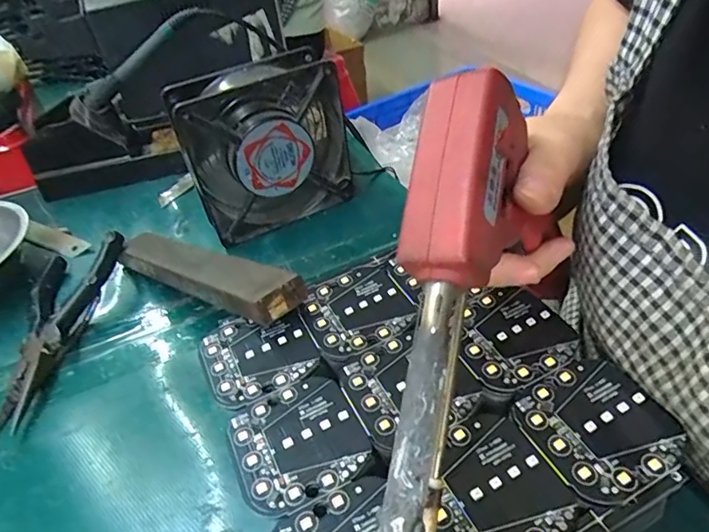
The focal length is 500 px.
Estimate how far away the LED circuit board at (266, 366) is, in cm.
24.7
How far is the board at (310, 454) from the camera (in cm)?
20.8
